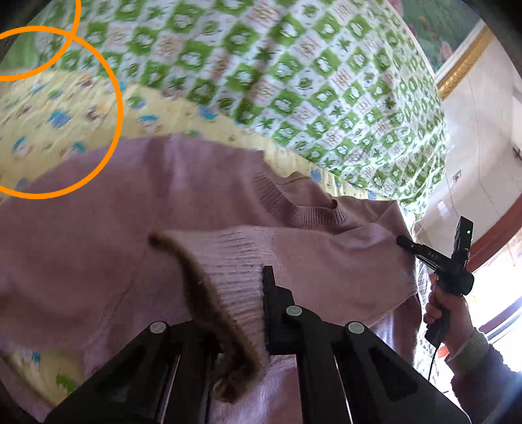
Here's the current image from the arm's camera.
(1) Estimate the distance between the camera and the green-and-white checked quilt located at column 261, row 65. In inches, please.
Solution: 8 inches
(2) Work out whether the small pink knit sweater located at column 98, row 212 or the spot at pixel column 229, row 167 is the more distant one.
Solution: the spot at pixel column 229, row 167
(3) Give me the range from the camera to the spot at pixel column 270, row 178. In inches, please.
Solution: 9 inches
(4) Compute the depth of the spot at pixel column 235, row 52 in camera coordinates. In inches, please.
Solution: 8 inches
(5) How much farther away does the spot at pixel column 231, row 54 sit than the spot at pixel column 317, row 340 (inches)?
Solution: 5 inches
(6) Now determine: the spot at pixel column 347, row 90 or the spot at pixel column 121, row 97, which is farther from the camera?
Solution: the spot at pixel column 347, row 90
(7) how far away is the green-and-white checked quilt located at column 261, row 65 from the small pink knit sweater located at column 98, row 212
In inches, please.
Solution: 10 inches
